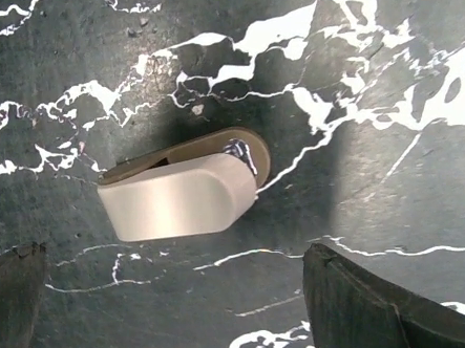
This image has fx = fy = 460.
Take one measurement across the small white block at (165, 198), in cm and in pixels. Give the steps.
Physical size ≈ 6.7 cm
Edge pixels: (108, 217), (270, 164)
Size in the image = √((270 - 108)² + (217 - 164)²) = 170 px
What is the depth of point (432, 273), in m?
0.19
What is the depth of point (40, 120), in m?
0.20
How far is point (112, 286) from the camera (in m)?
0.22
